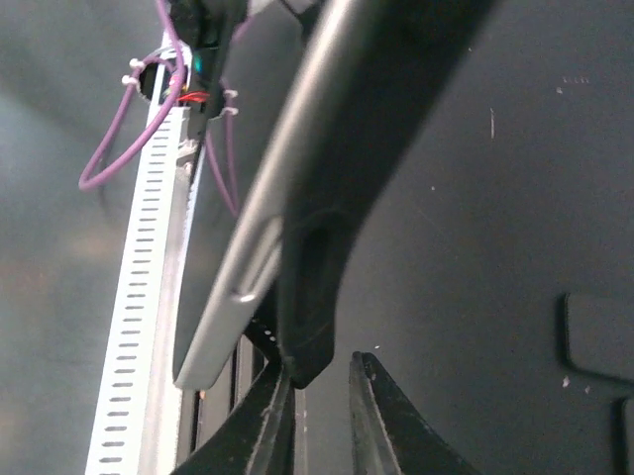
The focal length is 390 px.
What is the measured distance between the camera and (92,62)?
46.8 cm

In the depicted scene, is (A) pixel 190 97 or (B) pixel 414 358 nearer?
(B) pixel 414 358

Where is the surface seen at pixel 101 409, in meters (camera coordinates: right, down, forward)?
(-0.175, 0.141, 0.317)

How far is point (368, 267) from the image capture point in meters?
0.37

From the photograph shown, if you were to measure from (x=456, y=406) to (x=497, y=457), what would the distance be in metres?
0.05

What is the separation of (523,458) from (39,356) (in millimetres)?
412

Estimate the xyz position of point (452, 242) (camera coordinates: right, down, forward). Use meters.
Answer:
(0.135, 0.004, 0.377)

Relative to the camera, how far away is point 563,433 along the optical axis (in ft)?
1.02

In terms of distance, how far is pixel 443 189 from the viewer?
0.40 m

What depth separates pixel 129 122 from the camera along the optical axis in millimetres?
432

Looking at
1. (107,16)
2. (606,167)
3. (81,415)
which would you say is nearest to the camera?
(81,415)

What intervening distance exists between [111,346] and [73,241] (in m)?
0.12

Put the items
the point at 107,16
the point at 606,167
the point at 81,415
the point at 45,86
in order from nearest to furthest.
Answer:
the point at 81,415, the point at 606,167, the point at 45,86, the point at 107,16

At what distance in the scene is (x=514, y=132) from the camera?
429mm

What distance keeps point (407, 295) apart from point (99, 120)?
15.14 inches

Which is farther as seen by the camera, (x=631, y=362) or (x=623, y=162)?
(x=623, y=162)

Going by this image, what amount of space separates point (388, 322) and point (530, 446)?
14.7 cm

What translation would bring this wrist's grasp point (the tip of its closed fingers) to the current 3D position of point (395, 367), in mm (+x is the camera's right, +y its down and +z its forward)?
(68, 77, 236)

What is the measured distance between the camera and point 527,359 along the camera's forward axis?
0.33 meters

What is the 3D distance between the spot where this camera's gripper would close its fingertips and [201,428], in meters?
0.27

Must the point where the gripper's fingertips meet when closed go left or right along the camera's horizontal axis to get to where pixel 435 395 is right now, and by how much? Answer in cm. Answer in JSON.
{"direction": "right", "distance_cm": 9.9}

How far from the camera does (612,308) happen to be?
0.35 m

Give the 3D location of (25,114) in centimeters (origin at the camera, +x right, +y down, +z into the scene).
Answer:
(-32.8, -14.2, 43.7)

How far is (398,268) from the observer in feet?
1.20

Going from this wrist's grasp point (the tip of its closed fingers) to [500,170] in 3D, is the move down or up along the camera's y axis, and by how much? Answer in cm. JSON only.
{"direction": "up", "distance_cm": 10.6}

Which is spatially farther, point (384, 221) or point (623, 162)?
point (623, 162)

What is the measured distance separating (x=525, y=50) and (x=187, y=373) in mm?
563
